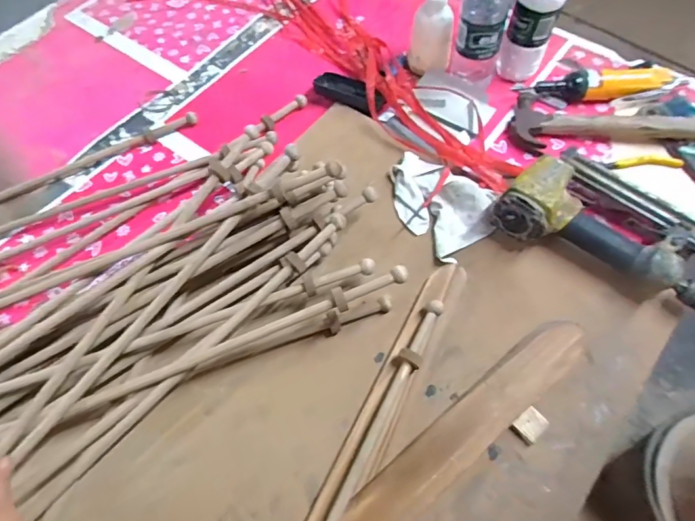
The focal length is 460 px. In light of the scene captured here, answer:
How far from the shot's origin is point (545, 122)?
60.1 centimetres

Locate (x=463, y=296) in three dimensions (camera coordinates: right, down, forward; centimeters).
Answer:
(12.7, 3.9, 50.6)

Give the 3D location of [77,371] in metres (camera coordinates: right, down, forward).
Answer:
(-0.259, 0.106, 0.441)

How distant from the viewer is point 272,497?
43.5 cm

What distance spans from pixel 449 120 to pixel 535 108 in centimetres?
12.0

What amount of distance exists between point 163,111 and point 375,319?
18.05 inches

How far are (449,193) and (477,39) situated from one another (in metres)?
0.207

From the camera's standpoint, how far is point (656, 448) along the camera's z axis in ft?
2.568

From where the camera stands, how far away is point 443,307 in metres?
0.490

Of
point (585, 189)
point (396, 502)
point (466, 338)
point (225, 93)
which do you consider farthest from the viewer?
point (225, 93)

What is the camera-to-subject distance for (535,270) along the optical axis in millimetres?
521

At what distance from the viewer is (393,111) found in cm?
63.5

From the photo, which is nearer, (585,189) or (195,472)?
(195,472)

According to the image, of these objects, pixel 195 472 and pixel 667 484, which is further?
pixel 667 484

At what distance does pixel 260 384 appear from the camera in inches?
18.75

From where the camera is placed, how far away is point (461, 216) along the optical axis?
1.830 ft

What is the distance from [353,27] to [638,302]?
573 mm

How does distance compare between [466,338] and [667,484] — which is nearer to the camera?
[466,338]

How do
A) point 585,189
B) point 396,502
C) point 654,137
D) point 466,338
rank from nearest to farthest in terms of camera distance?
point 396,502 → point 466,338 → point 585,189 → point 654,137

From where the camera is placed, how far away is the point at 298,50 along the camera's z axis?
2.417 ft

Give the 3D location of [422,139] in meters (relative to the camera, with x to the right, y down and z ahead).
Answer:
(0.100, -0.162, 0.615)

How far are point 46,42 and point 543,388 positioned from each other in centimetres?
90.1

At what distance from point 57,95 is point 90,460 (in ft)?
1.825
